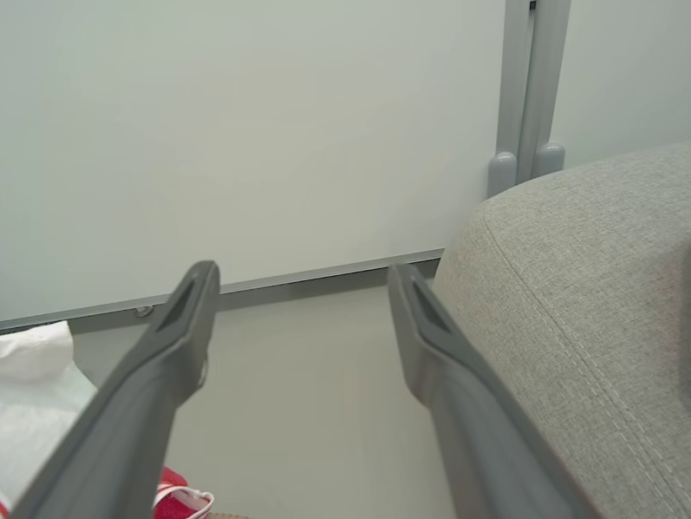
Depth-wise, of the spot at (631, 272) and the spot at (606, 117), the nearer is the spot at (631, 272).
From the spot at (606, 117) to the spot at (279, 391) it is 60.6 centimeters.
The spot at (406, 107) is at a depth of 58.0 centimeters.
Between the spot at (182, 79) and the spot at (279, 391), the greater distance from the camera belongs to the spot at (279, 391).
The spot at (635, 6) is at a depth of 53.9 centimeters.
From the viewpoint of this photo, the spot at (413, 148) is 61.9 centimeters away.
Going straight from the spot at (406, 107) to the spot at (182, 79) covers 29.9 centimeters.
